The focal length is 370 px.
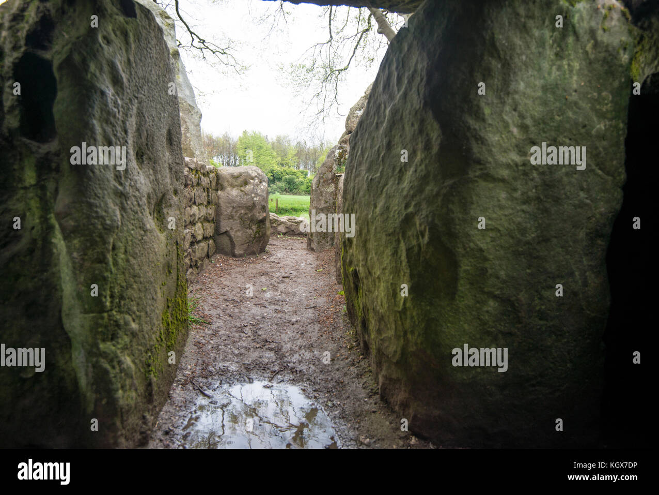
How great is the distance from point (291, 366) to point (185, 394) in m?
1.15

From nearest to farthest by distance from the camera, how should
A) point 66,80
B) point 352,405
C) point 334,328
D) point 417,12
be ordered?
point 66,80 < point 417,12 < point 352,405 < point 334,328

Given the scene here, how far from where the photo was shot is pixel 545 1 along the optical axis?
2.30 metres

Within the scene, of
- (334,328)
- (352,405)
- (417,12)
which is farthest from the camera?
(334,328)

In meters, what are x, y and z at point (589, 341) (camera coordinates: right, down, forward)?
(1.73, 0.63, 2.49)

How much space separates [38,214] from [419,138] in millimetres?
2531

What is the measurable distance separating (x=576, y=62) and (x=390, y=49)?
152 cm

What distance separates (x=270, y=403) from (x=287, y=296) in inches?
129

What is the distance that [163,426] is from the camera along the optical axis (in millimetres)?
2850

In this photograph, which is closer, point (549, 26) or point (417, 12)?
point (549, 26)

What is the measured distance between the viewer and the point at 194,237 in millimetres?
7044

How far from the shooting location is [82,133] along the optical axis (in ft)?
7.20

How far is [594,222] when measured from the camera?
7.98ft

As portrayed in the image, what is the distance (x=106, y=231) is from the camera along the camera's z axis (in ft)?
7.47

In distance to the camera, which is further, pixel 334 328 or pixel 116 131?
pixel 334 328

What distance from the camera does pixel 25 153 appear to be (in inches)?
90.0

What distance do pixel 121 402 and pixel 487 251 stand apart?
98.6 inches

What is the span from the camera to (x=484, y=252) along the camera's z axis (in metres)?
2.38

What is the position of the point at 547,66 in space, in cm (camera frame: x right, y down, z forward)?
(135, -112, 232)

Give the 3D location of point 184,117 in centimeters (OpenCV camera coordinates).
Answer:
(-402, -361, 1032)

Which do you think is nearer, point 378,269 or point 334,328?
point 378,269

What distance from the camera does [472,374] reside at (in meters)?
2.49

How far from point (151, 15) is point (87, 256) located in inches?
80.7
